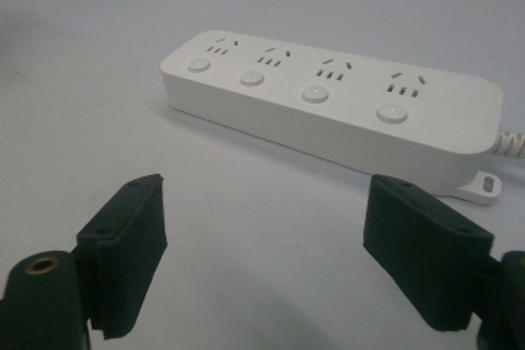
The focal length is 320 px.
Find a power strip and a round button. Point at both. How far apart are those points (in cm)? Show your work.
Power strip: pixel (397, 120), depth ~ 15.6 cm
Round button: pixel (315, 92), depth ~ 17.9 cm
Difference across the image ~ 4.0 cm
Depth difference = 17.9 - 15.6 = 2.3 cm
Total distance = sqrt(difference across the image**2 + depth difference**2) = sqrt(4.0**2 + 2.3**2) = 4.6 cm
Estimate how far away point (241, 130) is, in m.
0.211
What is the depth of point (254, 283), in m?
0.145
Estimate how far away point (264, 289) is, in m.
0.143
